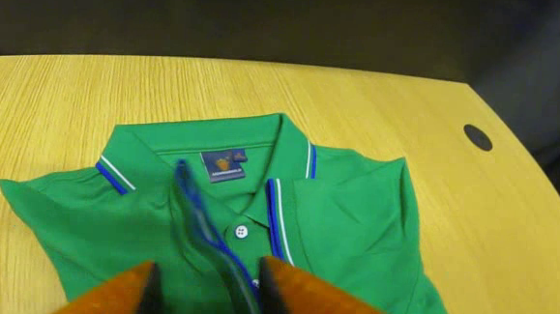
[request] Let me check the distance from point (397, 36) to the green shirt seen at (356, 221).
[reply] about 25.9cm
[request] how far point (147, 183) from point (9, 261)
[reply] about 10.6cm
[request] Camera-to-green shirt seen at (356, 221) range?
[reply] about 21.6cm
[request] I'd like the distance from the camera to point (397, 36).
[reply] about 33.4cm
